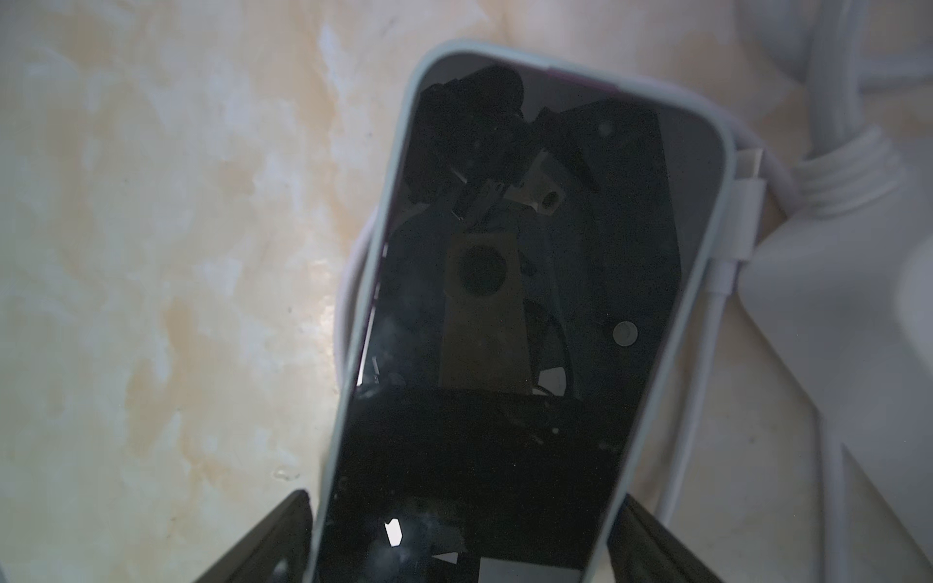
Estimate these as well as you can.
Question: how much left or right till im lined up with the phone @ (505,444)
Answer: Right: 0.4 inches

